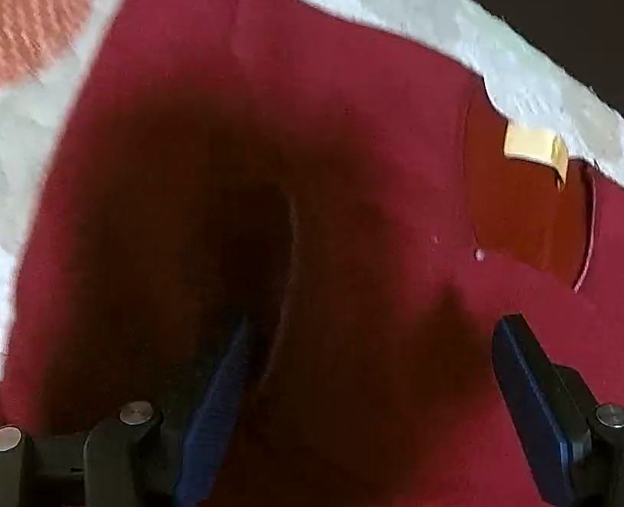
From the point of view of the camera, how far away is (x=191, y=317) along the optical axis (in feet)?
0.410

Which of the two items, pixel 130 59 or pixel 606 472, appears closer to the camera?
pixel 606 472

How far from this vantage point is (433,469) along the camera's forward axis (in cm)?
13.8

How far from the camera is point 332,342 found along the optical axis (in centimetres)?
13.9

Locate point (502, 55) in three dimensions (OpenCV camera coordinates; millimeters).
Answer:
(112, -117, 247)

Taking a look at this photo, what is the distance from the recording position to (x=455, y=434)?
0.140 meters

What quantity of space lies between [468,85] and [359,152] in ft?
0.247

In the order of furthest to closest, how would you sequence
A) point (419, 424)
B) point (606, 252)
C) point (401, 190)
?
point (606, 252) → point (401, 190) → point (419, 424)

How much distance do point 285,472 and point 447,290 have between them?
7.9 cm

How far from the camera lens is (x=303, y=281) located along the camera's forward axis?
0.140 metres

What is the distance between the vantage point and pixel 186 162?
0.129m

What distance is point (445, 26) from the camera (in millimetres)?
228

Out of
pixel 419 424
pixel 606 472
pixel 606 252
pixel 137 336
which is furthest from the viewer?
pixel 606 252

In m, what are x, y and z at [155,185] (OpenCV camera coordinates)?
(-0.043, -0.018, 0.124)

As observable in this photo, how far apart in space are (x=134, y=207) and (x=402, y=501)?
11.8cm

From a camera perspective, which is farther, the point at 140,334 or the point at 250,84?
the point at 250,84

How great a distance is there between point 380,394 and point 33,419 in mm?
100

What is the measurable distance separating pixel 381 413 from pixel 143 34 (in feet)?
0.442

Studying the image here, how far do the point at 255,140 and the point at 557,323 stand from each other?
0.126m

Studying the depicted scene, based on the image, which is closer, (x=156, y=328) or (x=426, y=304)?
(x=156, y=328)

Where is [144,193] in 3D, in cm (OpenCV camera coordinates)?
(-4.6, -1.6, 12.3)

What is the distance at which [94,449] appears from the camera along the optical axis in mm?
72

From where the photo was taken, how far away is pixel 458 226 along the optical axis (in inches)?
6.76
